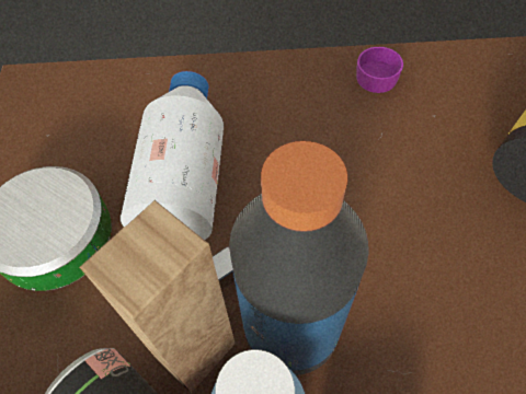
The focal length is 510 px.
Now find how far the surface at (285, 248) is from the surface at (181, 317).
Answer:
6.3 cm
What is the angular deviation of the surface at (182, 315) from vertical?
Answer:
0 deg
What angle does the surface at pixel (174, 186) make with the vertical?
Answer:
73 deg
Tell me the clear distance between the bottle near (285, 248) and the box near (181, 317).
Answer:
0.8 cm
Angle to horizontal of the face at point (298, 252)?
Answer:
64 deg
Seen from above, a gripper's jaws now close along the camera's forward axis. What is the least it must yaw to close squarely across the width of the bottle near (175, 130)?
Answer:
87 deg
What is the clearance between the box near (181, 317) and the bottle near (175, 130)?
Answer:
4.9 cm
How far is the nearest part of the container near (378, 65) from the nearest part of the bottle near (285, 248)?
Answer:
18.2 cm
